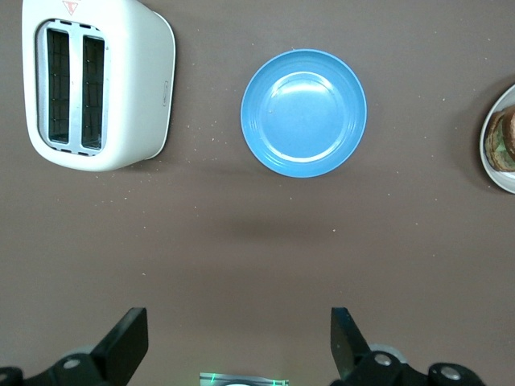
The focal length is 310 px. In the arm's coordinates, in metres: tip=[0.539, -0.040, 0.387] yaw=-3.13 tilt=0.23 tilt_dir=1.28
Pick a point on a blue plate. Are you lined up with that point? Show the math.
Blue plate: at (304, 102)
Spot straight below the gripper: (269, 165)
Gap right in the image ≈ 0.057 m
Gap up in the image ≈ 0.098 m
Image right, in the arm's axes = (cos(yaw), sin(yaw)) = (cos(-3.13), sin(-3.13)) = (-1.000, -0.012)
Image up, in the arm's axes = (-sin(yaw), cos(yaw)) = (0.012, -1.000)
Move = gap right * image right + gap up * image up = 0.057 * (-1.000, -0.012) + 0.098 * (0.012, -1.000) = (-0.056, -0.099) m
Target = tip + move = (0.539, -0.040) + (-0.056, -0.099) = (0.483, -0.139) m
Distance to move = sqrt((-0.056)^2 + (-0.099)^2) = 0.114 m
Lined up (within 0.02 m)? 0.114 >= 0.02, so no
